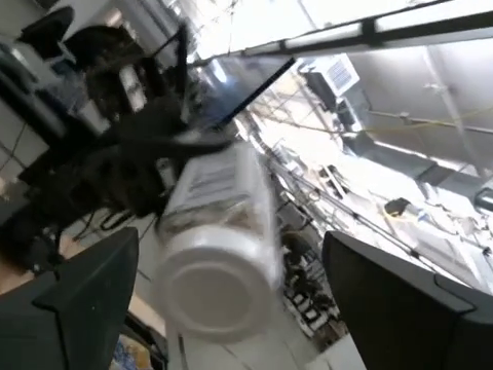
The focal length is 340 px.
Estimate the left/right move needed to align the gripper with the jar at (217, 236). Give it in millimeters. 5 left
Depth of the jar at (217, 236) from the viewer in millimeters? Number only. 113
